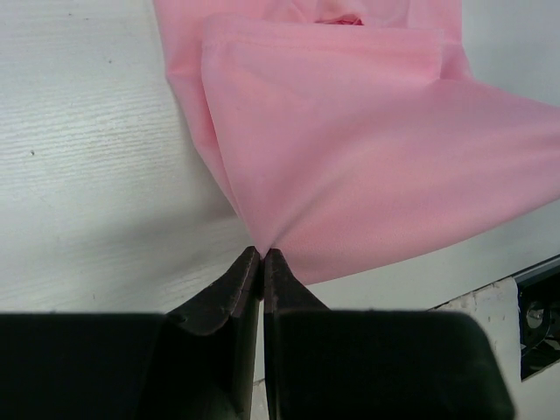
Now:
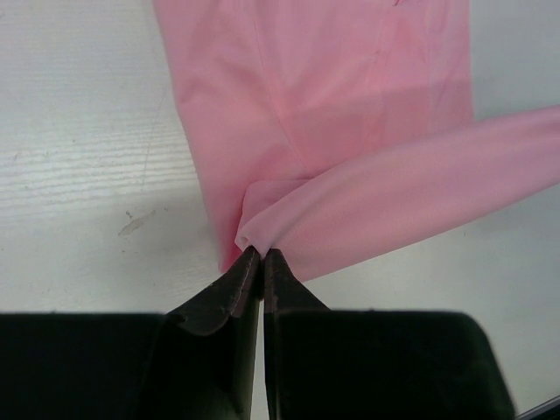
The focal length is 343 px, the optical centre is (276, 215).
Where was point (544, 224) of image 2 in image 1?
[541, 63]
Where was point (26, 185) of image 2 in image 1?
out of view
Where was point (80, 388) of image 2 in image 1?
on the gripper
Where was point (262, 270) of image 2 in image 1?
on the gripper
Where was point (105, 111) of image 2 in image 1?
out of view
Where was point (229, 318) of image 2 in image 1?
on the gripper
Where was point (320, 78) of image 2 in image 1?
out of view
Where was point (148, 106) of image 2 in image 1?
out of view
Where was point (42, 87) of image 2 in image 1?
out of view
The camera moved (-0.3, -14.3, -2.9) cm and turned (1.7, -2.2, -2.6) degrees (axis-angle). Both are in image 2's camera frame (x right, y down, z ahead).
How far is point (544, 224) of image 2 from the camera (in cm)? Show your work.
Same point in image 1: (541, 63)
Lens distortion: small
Corrected for the turn = (541, 63) rotated by (-1.7, 2.2, 2.6) degrees = (566, 83)
Disparity in y = 83 − 224 = -141 px
Pixels from centre = 83 − 215 = -132 px
Depth = (focal length × move down − pixels from centre × move ahead) ÷ disparity = (343 × (-14.3) − (-132) × (-2.9)) ÷ (-141) = (-4904.9 − 382.8) ÷ (-141) = -5287.7 ÷ (-141) = 37.5 cm
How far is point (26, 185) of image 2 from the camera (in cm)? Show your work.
Same point in image 1: out of view, so can't triangulate
Depth ≈ 21.4 cm
